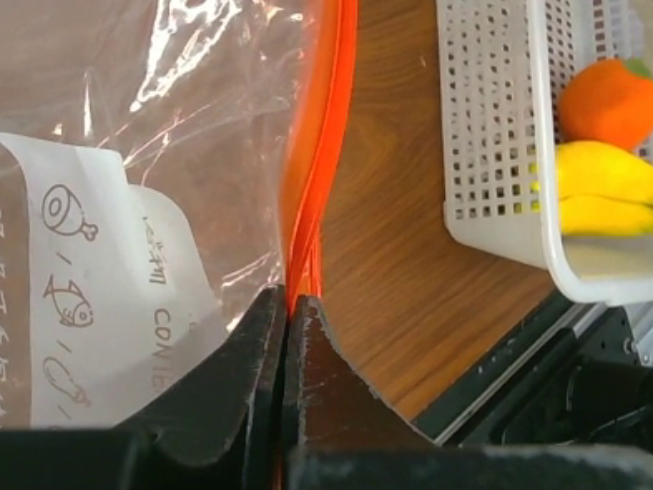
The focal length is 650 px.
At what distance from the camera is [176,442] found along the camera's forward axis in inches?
2.79

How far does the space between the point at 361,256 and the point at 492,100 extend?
0.122 meters

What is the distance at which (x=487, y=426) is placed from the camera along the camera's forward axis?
0.460 metres

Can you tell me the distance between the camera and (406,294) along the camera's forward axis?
1.359ft

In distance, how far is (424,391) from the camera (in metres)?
0.423

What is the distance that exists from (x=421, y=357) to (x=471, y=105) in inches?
6.44

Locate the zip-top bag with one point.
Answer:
[35,44]

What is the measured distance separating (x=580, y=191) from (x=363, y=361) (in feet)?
0.663

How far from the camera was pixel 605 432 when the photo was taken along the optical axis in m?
0.465

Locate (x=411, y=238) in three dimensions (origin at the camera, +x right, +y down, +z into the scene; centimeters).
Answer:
(5.5, -0.5, 41.9)

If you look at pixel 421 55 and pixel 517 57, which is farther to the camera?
pixel 421 55

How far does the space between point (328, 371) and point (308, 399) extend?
0.036ft

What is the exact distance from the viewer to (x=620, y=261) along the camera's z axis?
44.5 centimetres

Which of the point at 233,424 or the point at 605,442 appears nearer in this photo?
the point at 233,424

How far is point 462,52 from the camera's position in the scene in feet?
1.341

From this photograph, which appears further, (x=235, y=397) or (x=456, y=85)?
(x=456, y=85)

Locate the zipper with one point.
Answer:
(333,44)

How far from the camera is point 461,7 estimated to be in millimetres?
408

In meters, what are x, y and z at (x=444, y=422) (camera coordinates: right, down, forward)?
(0.077, 0.116, 0.434)
